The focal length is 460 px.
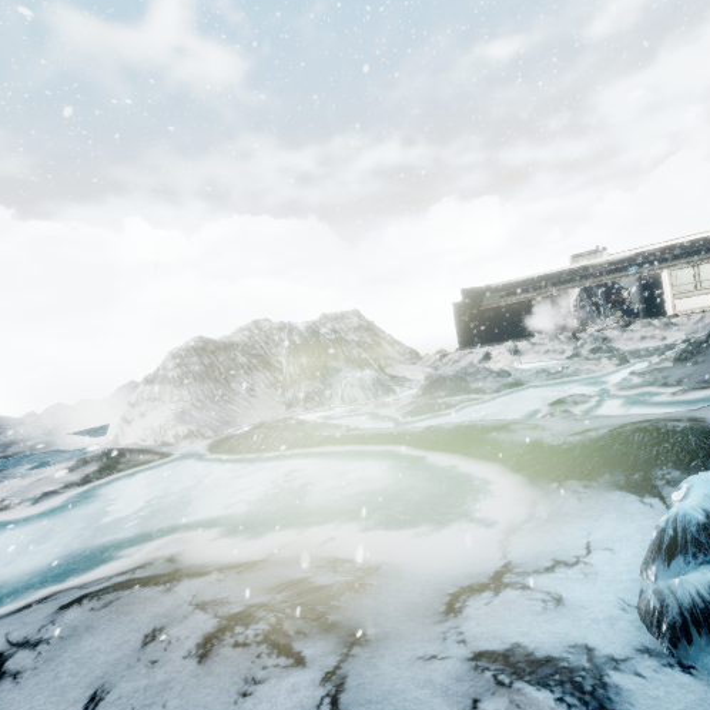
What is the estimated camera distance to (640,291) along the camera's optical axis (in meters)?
28.0

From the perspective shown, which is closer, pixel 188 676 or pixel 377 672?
pixel 377 672

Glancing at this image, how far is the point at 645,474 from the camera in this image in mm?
6566

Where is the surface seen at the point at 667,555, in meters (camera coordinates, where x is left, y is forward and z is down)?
(-3.09, 4.34, 1.99)

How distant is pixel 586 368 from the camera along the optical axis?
19077 millimetres

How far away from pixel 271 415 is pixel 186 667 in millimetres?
20707

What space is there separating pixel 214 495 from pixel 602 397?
1200cm

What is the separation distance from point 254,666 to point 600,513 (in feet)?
15.8

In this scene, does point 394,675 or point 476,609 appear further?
point 476,609

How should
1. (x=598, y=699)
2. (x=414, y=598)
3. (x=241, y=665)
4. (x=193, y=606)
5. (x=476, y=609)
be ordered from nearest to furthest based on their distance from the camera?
1. (x=598, y=699)
2. (x=241, y=665)
3. (x=476, y=609)
4. (x=414, y=598)
5. (x=193, y=606)

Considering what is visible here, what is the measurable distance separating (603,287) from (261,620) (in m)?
39.3

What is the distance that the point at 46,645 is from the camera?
17.0 feet

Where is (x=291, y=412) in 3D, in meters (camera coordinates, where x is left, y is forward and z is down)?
(3.33, 23.95, 3.13)

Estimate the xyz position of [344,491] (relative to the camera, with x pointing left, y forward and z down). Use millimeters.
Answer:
(244, 10360, 3174)

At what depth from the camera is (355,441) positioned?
544 inches

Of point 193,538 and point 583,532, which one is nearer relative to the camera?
point 583,532

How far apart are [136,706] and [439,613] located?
2.82 m

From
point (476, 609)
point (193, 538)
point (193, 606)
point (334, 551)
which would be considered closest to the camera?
point (476, 609)

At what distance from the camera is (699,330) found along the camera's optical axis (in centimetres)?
2321

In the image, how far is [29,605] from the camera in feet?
22.3

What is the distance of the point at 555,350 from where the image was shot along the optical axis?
86.9 feet

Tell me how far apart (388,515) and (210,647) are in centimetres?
440

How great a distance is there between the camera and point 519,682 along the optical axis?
3144 mm
